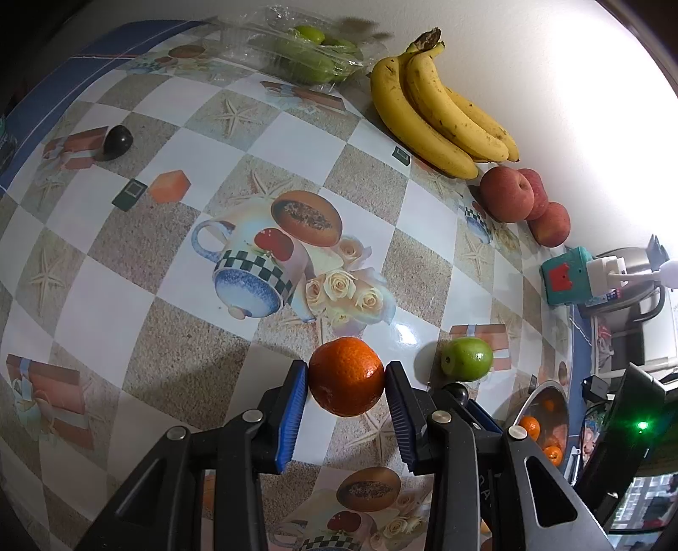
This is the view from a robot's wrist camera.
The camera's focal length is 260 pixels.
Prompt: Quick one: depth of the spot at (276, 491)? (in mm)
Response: 128 mm

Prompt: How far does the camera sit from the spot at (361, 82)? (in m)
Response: 0.249 m

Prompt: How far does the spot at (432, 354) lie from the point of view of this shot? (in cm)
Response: 19.6 cm

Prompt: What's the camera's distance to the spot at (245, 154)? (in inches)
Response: 6.5 in

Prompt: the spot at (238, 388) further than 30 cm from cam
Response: no

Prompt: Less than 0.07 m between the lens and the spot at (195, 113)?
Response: no

